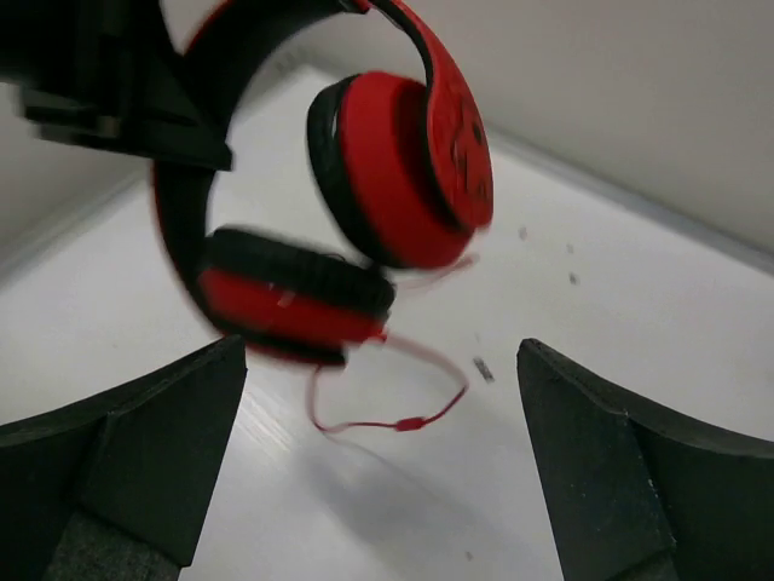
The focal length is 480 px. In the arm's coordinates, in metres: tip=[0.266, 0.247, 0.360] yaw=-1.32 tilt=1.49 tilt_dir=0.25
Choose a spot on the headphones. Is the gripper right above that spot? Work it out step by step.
Headphones: pixel (399, 150)
Spot straight below the gripper: (410, 526)
Offset right in the image ≈ 0.007 m (as if seen from straight overhead; perspective puts the point's pixel left of the landing spot)
Offset up in the image ≈ 0.072 m
Image right, in the arm's axes = (cos(yaw), sin(yaw)) = (cos(-1.32), sin(-1.32)) = (0.248, -0.969)
Image up, in the arm's axes = (-sin(yaw), cos(yaw)) = (0.969, 0.248)
Move = offset right · image right + offset up · image up = 0.007 · (0.248, -0.969) + 0.072 · (0.969, 0.248) = (0.072, 0.011) m
New position = tip + move = (0.266, 0.247) + (0.072, 0.011) = (0.338, 0.258) m
Length of the move = √(0.072² + 0.011²) = 0.073 m
Lined up (within 0.02 m)? 0.073 ≥ 0.02, so no
